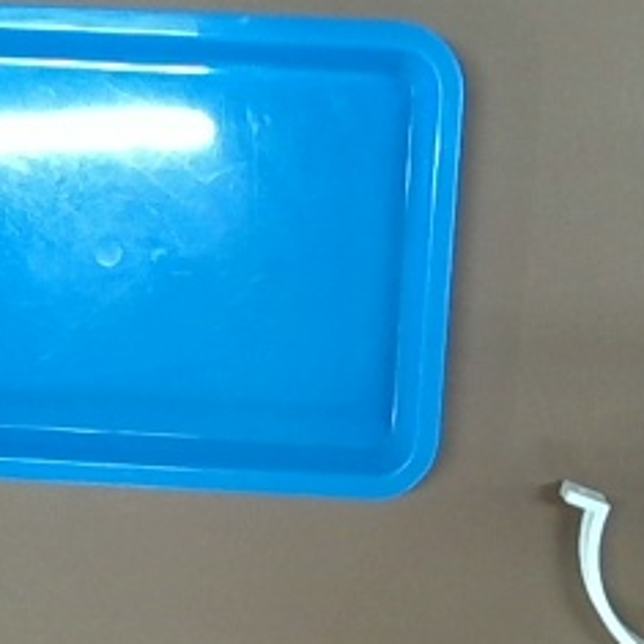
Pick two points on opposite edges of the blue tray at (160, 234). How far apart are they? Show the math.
Actual size ~ 26.2 cm
Edge pixels: (142, 482), (163, 11)
Size in the image = sqrt((163 - 142)**2 + (482 - 11)**2) = 471 px
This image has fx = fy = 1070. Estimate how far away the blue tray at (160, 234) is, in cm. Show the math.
Depth = focal length * actual size / size in the image = 1070 * 26.2 / 471 = 59.5 cm
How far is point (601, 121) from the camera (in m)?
0.602
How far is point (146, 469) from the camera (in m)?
0.616
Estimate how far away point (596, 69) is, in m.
0.598
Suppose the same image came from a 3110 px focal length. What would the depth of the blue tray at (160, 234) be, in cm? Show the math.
Depth = focal length * actual size / size in the image = 3110 * 26.2 / 471 = 173.0 cm
